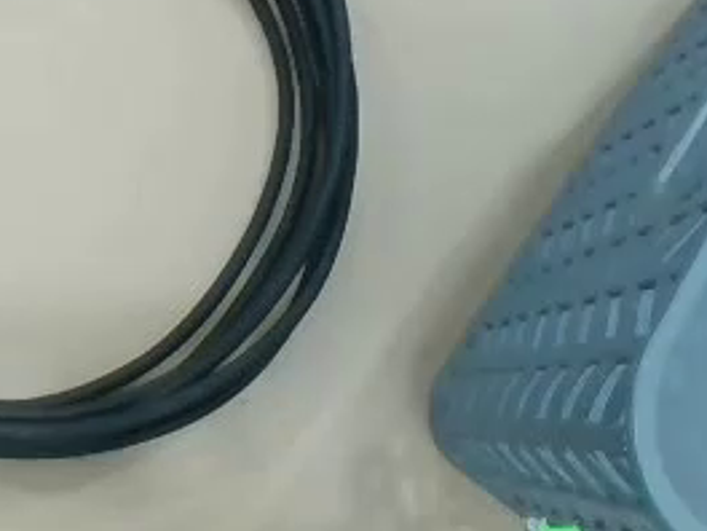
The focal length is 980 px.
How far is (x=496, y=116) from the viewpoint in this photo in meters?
0.263

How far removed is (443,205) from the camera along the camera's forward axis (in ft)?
0.857

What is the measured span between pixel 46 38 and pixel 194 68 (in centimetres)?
5.4

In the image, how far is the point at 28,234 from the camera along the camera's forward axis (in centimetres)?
28.5

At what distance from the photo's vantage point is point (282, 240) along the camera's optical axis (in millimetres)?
264

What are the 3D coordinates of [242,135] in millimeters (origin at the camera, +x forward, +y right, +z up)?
(277, -32, 37)

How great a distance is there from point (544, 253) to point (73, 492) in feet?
0.484

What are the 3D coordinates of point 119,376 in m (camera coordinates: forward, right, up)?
(0.264, -0.065, -0.030)

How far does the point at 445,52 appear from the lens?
10.61 inches

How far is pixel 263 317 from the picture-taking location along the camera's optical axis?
26.0 cm

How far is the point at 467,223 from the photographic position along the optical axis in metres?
0.259

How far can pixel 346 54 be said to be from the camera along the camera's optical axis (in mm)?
270

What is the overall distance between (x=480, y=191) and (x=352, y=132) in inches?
1.54

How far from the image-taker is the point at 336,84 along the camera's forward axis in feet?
0.881

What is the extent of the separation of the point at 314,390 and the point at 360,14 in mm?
107

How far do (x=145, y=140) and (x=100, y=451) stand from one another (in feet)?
0.294

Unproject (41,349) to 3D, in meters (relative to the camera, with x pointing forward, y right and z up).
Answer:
(0.277, -0.092, -0.024)

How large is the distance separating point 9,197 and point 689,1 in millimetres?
209
